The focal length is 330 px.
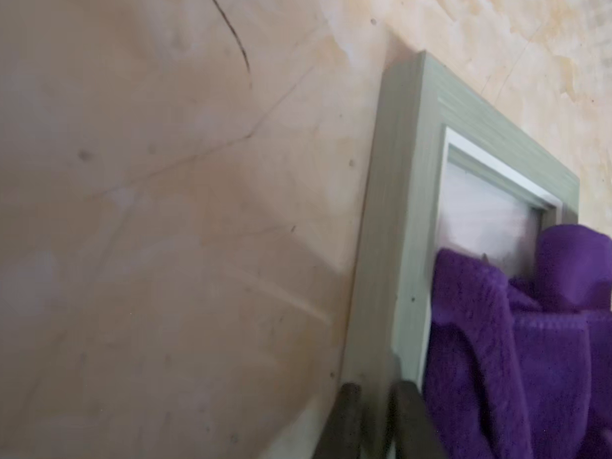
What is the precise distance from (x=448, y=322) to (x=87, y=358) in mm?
90

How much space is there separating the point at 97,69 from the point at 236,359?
0.065 metres

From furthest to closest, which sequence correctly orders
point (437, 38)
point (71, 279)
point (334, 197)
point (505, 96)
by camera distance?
point (505, 96) → point (437, 38) → point (334, 197) → point (71, 279)

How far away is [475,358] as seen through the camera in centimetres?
9.7

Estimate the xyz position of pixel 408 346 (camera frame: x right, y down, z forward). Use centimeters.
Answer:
(3.0, 3.2, 9.4)

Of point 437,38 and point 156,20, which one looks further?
point 437,38

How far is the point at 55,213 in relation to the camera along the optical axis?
2.84 inches

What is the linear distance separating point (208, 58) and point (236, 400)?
0.077m

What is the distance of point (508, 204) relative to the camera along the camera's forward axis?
0.472 ft

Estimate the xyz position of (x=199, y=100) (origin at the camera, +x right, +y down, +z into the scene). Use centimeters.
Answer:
(-2.4, -2.8, 8.2)

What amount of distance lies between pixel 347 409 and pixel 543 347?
8.0 cm

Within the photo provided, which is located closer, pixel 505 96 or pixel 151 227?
pixel 151 227

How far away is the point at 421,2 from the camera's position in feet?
0.383

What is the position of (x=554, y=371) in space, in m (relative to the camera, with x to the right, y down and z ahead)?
(0.091, 0.049, 0.109)

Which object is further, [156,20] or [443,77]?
[443,77]

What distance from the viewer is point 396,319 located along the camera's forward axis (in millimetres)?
93

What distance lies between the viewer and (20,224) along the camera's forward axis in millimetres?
70

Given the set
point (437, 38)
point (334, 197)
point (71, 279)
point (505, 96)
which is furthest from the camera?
point (505, 96)

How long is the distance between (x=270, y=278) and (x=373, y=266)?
0.031 meters

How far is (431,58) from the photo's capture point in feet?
0.334

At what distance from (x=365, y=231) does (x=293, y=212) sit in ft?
0.083

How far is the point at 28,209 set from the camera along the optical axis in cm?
7.0

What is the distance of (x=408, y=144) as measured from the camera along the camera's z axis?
9.9 cm
